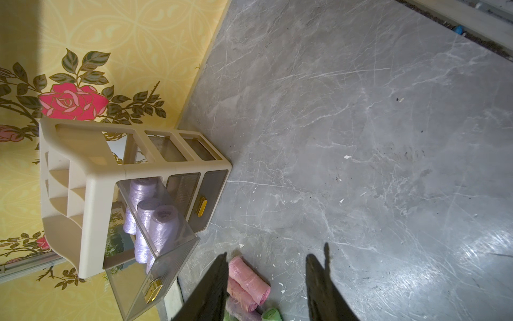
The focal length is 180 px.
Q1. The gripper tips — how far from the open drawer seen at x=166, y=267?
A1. 21.9 cm

